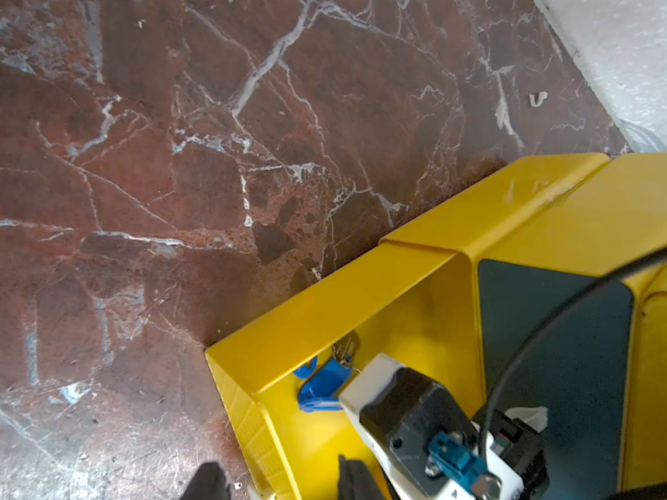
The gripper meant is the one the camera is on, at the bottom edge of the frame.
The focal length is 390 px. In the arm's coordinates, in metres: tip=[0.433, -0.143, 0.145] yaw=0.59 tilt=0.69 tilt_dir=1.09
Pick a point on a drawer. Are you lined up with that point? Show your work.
Drawer: pixel (270, 372)
Spot straight below the gripper: (132, 330)
Offset right in the image ≈ 0.047 m
Offset up in the image ≈ -0.013 m
Image right, in the arm's axes = (cos(yaw), sin(yaw)) = (cos(0.59), sin(0.59)) = (0.831, 0.556)
Image up, in the arm's axes = (-sin(yaw), cos(yaw)) = (-0.556, 0.831)
Move = offset right × image right + offset up × image up = 0.047 × (0.831, 0.556) + (-0.013) × (-0.556, 0.831) = (0.046, 0.015) m
Goal = tip + move = (0.433, -0.143) + (0.046, 0.015) = (0.479, -0.128) m
Distance to move = √(0.046² + 0.015²) = 0.048 m
Lined up (within 0.02 m)? 0.048 ≥ 0.02, so no
